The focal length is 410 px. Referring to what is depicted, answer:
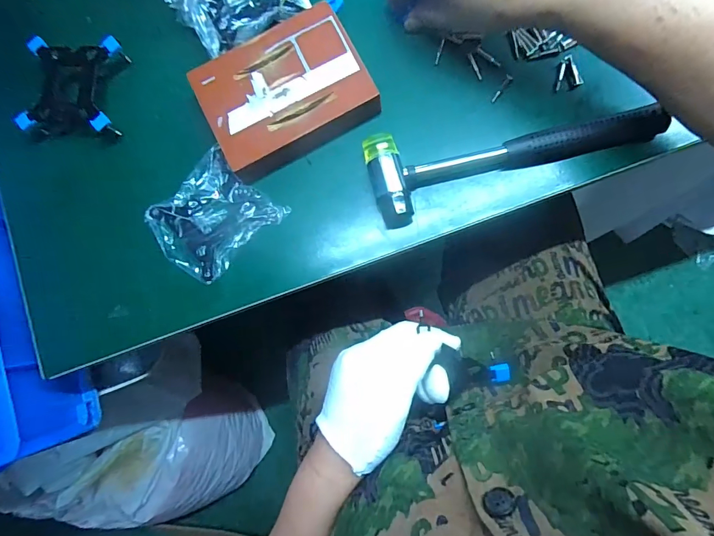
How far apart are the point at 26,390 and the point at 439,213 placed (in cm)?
40.9

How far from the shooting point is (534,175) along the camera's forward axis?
1.138 ft

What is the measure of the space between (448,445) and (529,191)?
0.216 metres

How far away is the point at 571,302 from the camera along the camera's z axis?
484 mm

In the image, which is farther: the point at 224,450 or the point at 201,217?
the point at 224,450

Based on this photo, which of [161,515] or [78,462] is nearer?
[78,462]

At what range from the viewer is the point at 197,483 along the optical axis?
0.876 m

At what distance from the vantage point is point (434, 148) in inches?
14.16

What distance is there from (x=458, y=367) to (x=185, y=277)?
0.248 metres

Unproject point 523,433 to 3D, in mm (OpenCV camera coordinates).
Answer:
(97, 96, 238)

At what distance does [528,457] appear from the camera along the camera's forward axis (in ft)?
0.748

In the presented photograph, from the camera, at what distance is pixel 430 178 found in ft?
1.123

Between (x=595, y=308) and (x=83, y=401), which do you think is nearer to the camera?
(x=83, y=401)

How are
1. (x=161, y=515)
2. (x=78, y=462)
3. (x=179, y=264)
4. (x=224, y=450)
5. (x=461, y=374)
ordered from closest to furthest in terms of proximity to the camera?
(x=461, y=374) → (x=179, y=264) → (x=78, y=462) → (x=161, y=515) → (x=224, y=450)

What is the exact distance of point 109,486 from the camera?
2.455 ft

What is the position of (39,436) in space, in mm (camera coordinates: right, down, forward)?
(-289, 153, 376)

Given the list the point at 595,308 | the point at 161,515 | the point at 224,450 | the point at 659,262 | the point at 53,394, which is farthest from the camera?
the point at 659,262

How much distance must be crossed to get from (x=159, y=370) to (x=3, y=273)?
0.412m

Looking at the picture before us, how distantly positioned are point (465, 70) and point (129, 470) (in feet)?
2.780

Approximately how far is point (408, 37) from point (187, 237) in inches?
10.57

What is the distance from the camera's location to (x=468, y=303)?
0.559 m

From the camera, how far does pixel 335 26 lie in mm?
348

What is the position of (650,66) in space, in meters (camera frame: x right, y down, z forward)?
(0.193, -0.133, 0.267)
